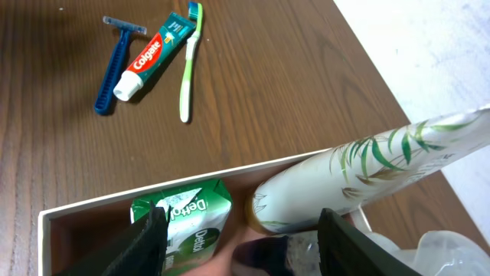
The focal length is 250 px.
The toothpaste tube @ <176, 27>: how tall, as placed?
About 2.1 cm

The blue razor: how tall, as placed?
About 1.6 cm

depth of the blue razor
About 22.7 cm

